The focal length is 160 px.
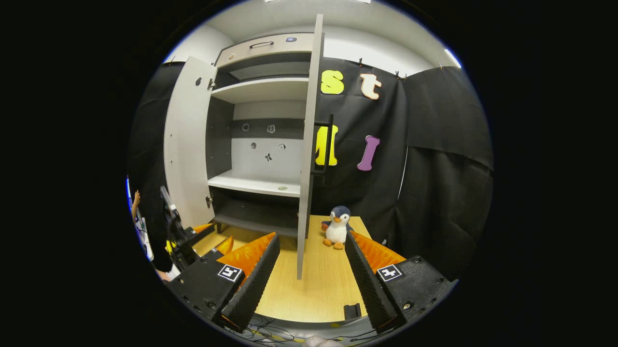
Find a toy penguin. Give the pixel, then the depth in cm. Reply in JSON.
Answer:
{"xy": [336, 227], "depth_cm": 64.9}

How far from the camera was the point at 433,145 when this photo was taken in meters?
0.797

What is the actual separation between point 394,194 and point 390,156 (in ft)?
1.212

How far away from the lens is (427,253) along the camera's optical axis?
76.0 centimetres

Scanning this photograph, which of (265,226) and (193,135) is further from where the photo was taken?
(265,226)

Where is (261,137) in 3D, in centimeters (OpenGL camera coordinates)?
(-22.7, 20.8, -67.1)

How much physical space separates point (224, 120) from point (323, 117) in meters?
0.596

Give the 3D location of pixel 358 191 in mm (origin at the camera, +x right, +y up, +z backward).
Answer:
(359, -122, -1097)

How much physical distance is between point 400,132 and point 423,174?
426 mm

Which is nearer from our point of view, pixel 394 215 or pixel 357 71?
pixel 357 71

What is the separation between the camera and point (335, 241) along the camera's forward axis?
2.142ft

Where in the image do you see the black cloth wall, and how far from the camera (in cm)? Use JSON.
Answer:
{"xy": [434, 168], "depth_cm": 80.4}

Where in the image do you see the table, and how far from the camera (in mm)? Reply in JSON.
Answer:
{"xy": [313, 289], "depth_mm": 396}

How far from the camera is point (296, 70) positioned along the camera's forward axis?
0.515 meters

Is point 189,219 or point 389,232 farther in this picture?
point 389,232

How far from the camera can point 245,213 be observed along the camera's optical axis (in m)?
0.659

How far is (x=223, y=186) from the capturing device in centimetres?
52.3

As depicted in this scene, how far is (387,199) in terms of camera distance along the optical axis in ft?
3.765

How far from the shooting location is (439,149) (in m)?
0.746

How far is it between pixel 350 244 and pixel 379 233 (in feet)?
4.466
